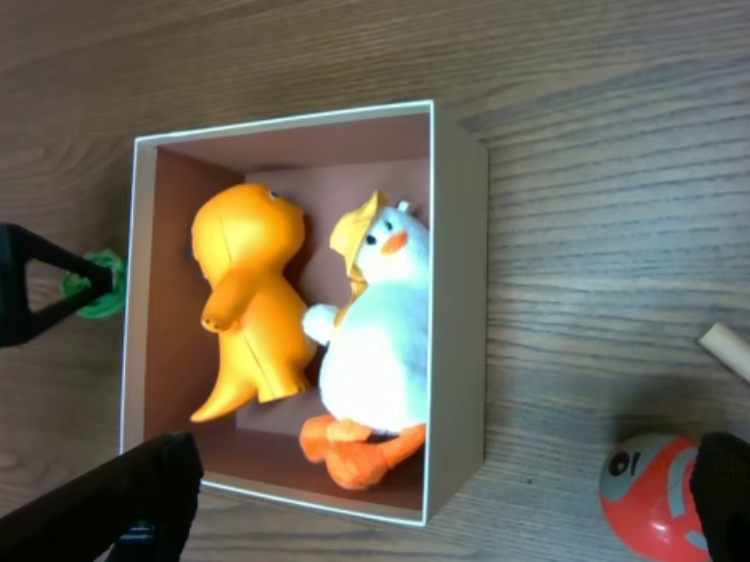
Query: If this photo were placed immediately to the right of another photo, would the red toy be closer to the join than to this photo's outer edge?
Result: no
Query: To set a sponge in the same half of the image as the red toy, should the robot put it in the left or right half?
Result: right
